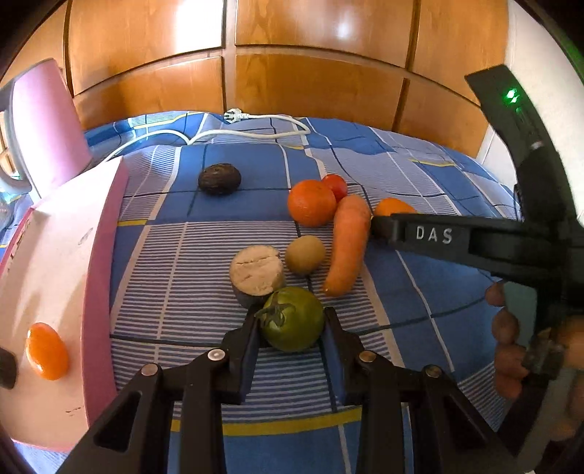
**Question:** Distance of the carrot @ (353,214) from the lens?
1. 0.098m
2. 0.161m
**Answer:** 2. 0.161m

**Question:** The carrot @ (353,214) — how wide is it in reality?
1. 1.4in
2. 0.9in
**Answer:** 2. 0.9in

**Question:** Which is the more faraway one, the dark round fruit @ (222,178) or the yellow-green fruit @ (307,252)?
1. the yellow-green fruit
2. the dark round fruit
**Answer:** 2. the dark round fruit

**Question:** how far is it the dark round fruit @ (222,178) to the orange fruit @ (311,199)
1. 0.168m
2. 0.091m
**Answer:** 2. 0.091m

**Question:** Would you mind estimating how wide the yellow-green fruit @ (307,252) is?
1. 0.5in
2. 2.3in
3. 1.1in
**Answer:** 3. 1.1in

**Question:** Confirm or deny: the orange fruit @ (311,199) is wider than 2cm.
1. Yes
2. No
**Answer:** 1. Yes

